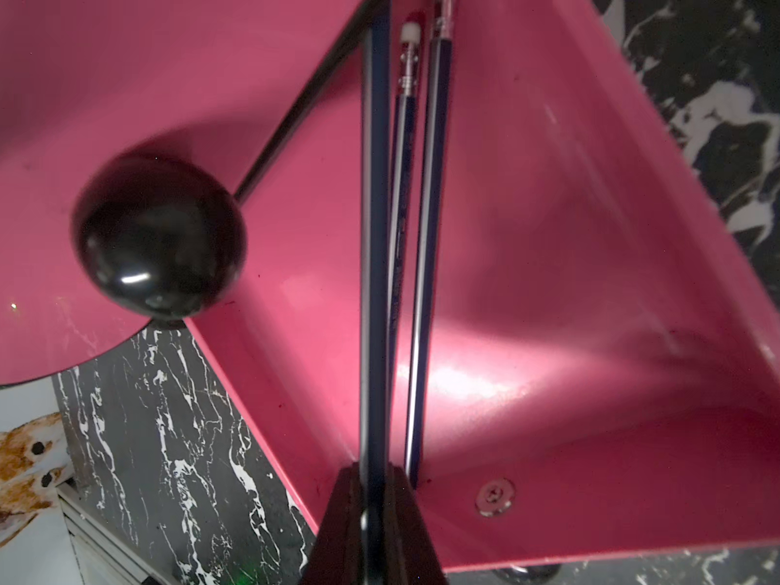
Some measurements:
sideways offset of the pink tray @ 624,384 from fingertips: right by 8.4 cm
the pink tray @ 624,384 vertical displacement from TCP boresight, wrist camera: up by 1.3 cm
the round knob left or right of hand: left
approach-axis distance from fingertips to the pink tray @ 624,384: 2.5 cm
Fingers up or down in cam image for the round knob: up
